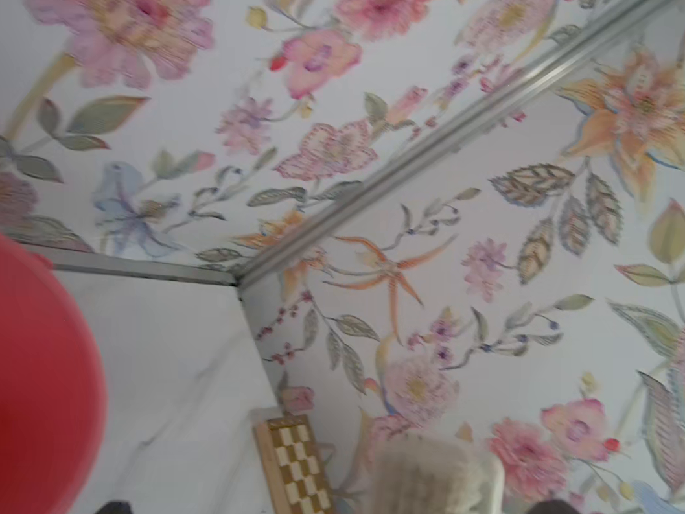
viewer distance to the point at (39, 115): 41 centimetres
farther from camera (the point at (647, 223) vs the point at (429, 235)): The point at (429, 235)
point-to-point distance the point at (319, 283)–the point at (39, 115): 52 centimetres
